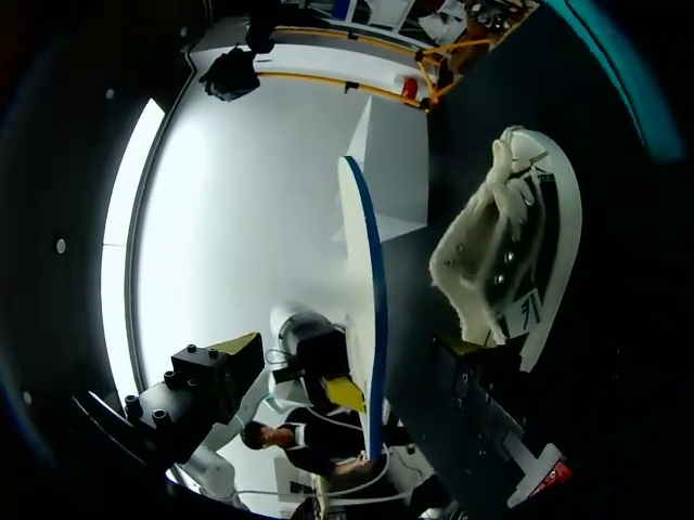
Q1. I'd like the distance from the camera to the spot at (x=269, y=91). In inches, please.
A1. approximately 61.3 inches

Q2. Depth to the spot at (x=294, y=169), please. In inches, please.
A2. approximately 63.4 inches

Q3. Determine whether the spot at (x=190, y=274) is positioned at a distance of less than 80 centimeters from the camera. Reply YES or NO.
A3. NO

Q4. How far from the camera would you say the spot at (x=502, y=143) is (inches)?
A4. approximately 5.6 inches

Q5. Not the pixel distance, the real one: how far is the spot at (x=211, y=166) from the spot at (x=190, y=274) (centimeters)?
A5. approximately 87.2 centimeters

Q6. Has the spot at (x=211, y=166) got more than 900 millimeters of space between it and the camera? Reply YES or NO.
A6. YES

